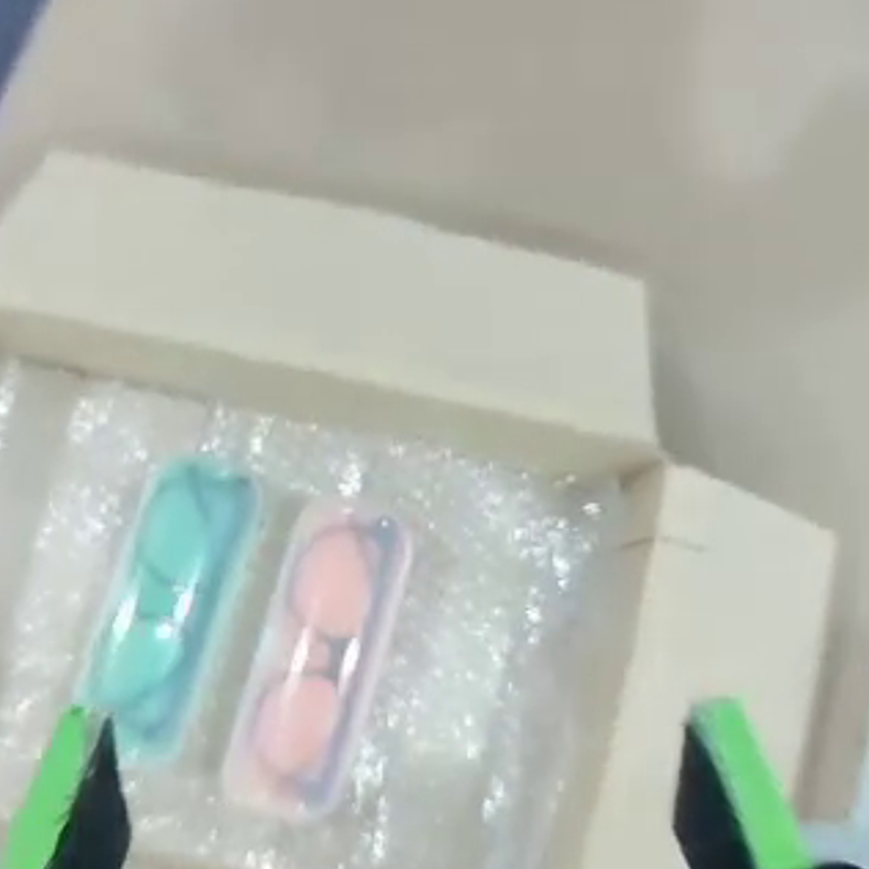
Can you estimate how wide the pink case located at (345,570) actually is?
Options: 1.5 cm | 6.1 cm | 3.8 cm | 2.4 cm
6.1 cm
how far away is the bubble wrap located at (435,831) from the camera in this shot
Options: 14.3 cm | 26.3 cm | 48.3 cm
48.3 cm
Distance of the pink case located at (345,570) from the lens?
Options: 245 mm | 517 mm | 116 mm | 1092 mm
517 mm
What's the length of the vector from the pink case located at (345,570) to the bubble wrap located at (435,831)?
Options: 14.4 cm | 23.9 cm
14.4 cm
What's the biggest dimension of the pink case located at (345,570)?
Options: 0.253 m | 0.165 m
0.165 m
